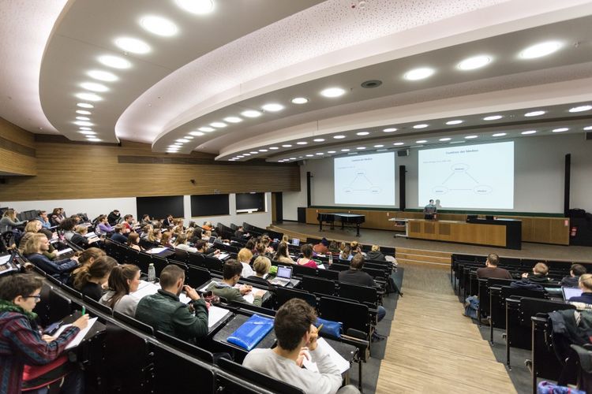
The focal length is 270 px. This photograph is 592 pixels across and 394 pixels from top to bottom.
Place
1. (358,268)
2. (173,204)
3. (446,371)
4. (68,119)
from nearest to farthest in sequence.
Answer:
(446,371), (358,268), (68,119), (173,204)

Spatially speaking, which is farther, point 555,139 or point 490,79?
point 555,139

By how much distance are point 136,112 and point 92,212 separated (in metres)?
6.27

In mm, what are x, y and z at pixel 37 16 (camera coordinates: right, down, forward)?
(-3098, -2171, 3193)

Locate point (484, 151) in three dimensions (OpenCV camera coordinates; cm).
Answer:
(781, -188, 1105)

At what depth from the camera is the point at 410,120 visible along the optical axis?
661cm

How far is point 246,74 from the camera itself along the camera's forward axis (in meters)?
4.81

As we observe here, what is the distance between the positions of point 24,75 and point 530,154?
51.6 ft

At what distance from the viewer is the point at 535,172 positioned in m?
10.9

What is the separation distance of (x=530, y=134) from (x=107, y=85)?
1312 centimetres

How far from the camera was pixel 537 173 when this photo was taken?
10.9 metres

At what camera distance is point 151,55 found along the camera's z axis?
3469mm

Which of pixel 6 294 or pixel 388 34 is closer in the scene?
pixel 6 294

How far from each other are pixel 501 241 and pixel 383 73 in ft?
30.4

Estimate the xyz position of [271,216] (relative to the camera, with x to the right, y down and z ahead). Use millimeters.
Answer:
(-1676, 1346, 18547)

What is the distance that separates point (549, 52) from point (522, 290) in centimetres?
324

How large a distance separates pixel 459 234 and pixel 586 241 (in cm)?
425

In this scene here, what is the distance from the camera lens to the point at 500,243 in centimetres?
981

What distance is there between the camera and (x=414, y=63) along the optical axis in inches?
142

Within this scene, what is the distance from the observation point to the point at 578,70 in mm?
4559

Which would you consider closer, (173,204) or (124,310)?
(124,310)

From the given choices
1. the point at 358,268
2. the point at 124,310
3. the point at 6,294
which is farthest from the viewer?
the point at 358,268

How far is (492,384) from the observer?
3023 millimetres
